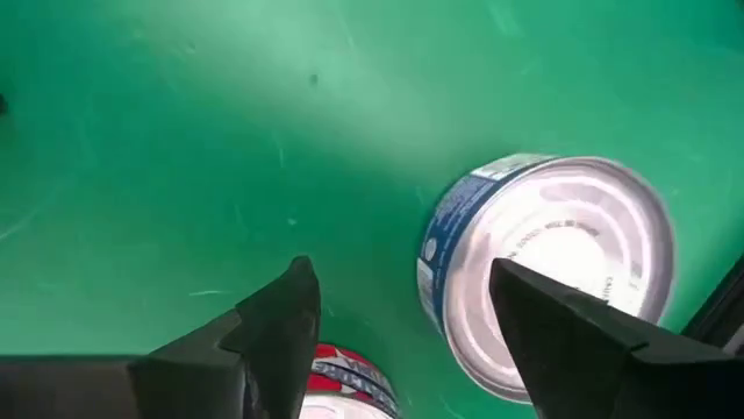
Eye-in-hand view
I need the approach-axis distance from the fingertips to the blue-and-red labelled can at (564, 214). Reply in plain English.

The forward distance from the fingertips along the gripper's pointing direction to the blue-and-red labelled can at (564, 214) is 1.7 centimeters.

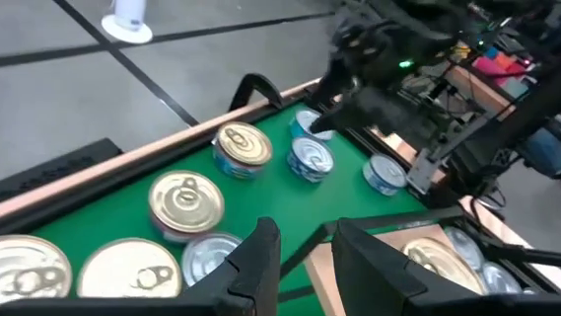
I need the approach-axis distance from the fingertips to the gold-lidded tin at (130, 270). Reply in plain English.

The forward distance from the fingertips along the gripper's pointing direction to the gold-lidded tin at (130, 270) is 15.6 centimeters.

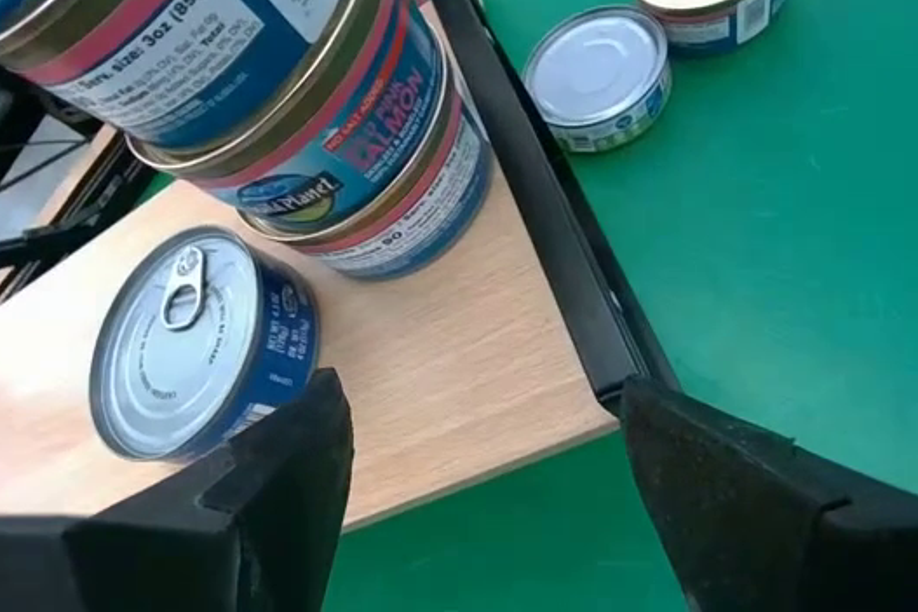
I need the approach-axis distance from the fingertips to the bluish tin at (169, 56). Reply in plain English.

The forward distance from the fingertips along the gripper's pointing direction to the bluish tin at (169, 56) is 2.1 centimeters.

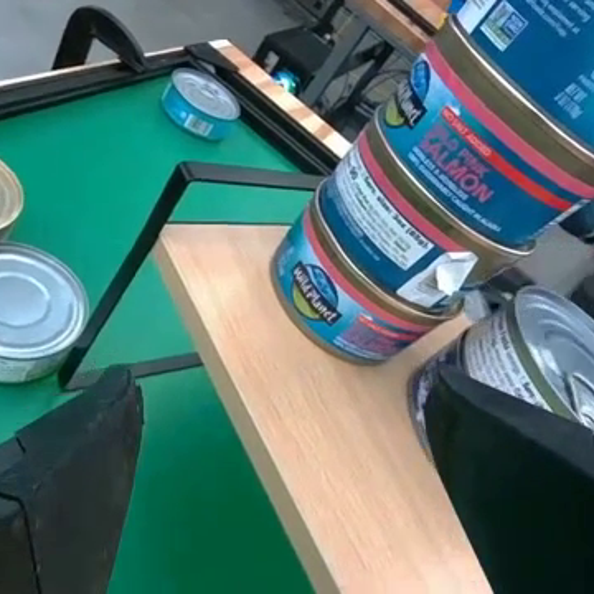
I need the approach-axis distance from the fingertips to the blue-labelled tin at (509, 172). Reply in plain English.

The forward distance from the fingertips along the gripper's pointing direction to the blue-labelled tin at (509, 172) is 8.2 centimeters.

